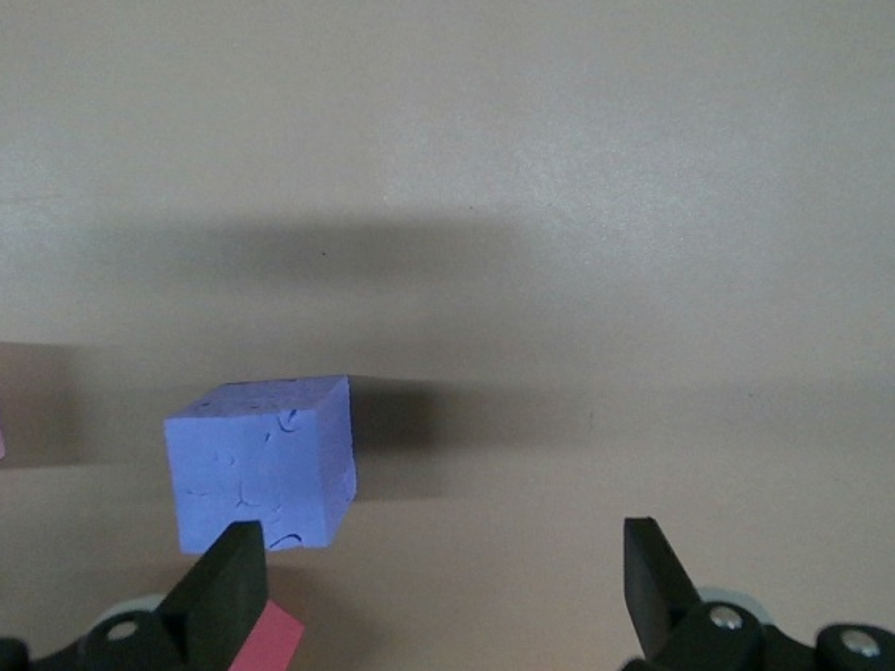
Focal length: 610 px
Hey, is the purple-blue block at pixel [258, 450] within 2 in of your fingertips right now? nope
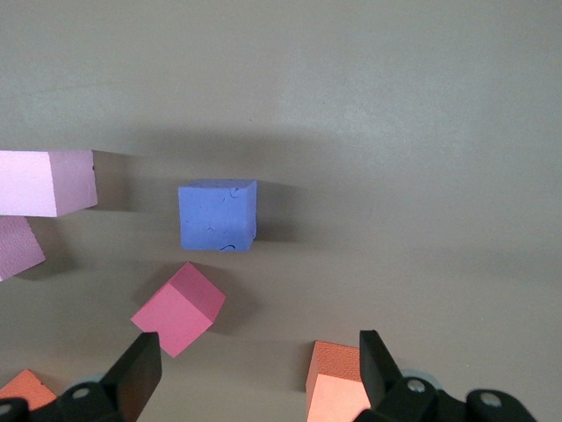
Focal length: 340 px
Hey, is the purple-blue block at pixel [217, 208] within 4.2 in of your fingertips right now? nope
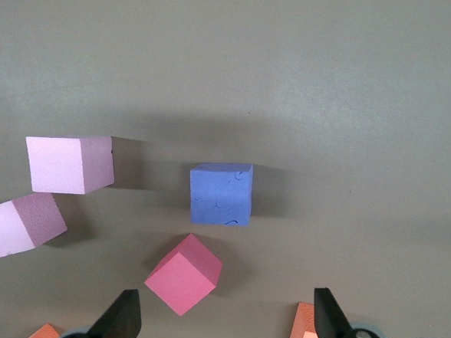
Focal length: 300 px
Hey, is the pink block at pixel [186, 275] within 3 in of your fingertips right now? nope
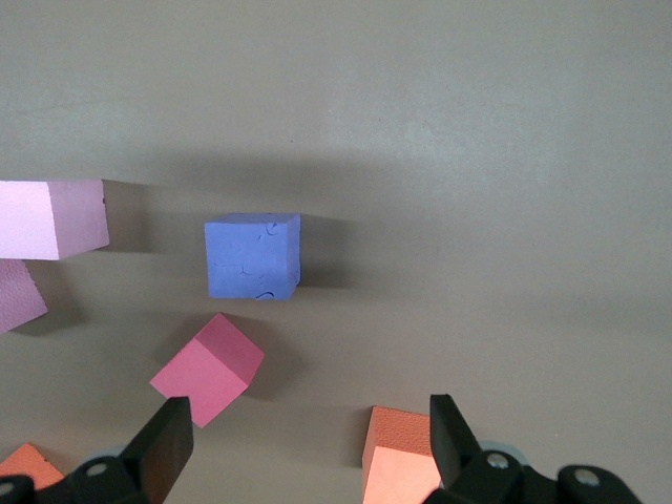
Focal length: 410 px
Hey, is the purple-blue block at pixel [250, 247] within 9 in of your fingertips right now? yep
